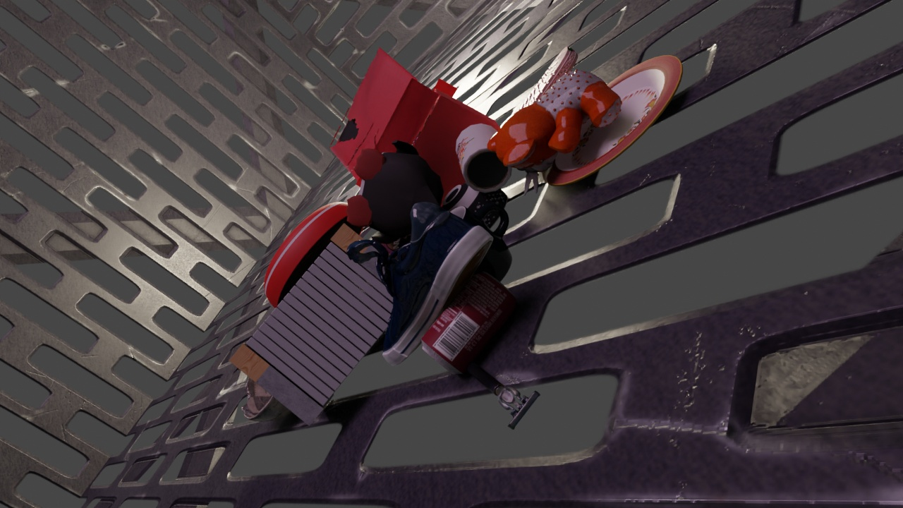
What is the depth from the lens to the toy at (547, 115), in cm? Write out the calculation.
Opposite edges: (504, 165), (606, 84)
Actual size parallel to the image plane ≈ 17.9 cm
Size in the image = √((606 - 504)² + (165 - 84)²) = 130 px
Focal length ≈ 650 px
Distance = focal length · actual size / size in the image = 650 · 17.9 / 130 = 89.5 cm
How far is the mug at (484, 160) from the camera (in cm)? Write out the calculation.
Opposite edges: (469, 125), (493, 191)
Actual size parallel to the image plane ≈ 10.8 cm
Size in the image = √((493 - 469)² + (191 - 125)²) = 70 px
Distance = focal length · actual size / size in the image = 650 · 10.8 / 70 = 100.3 cm
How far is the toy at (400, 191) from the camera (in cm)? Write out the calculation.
Opposite edges: (414, 147), (380, 234)
Actual size parallel to the image plane ≈ 15.0 cm
Size in the image = √((414 - 380)² + (234 - 147)²) = 93 px
Distance = focal length · actual size / size in the image = 650 · 15.0 / 93 = 104.8 cm
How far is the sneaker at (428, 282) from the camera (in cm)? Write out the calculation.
Opposite edges: (484, 228), (385, 360)
Actual size parallel to the image plane ≈ 20.4 cm
Size in the image = √((484 - 385)² + (360 - 228)²) = 165 px
Distance = focal length · actual size / size in the image = 650 · 20.4 / 165 = 80.4 cm
